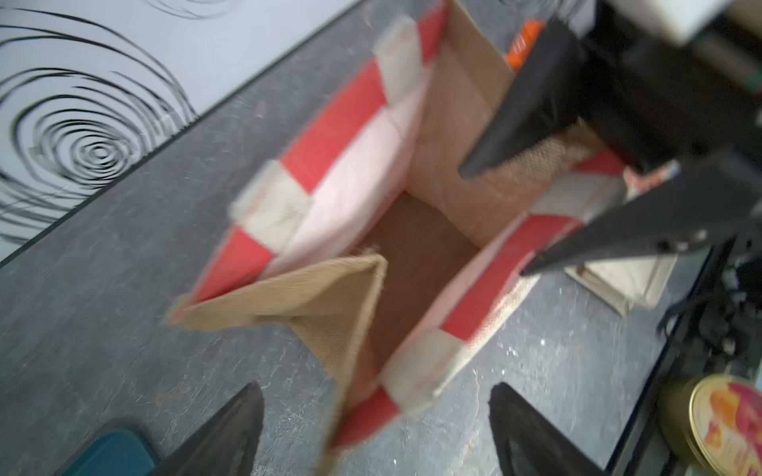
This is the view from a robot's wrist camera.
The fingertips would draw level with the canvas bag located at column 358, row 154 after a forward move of 13.7 centimeters.
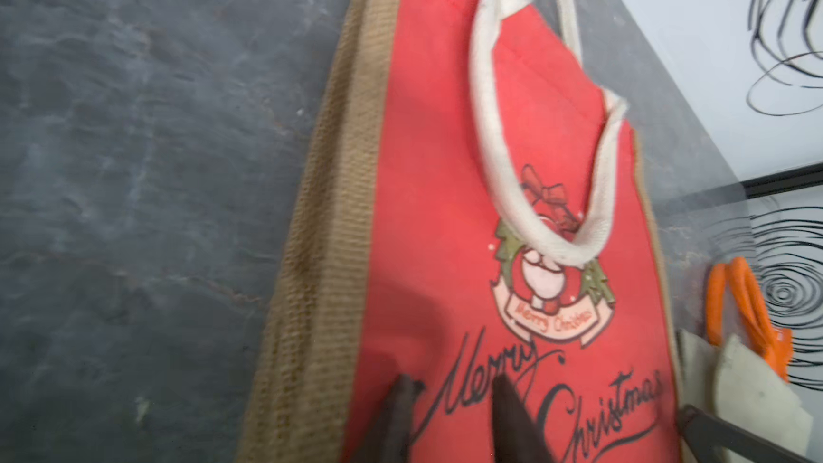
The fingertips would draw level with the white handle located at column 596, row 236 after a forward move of 10.2 centimeters.
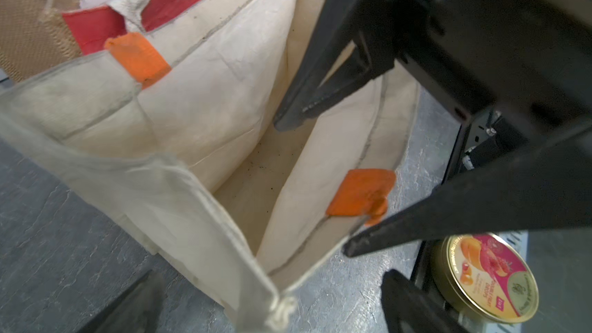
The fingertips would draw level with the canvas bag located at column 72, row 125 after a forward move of 4.5 centimeters.
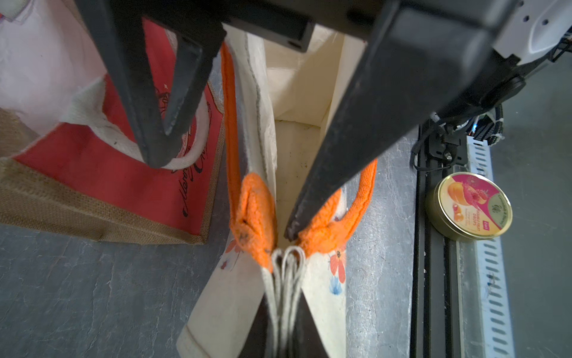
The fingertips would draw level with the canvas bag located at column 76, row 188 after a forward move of 6.1 centimeters.
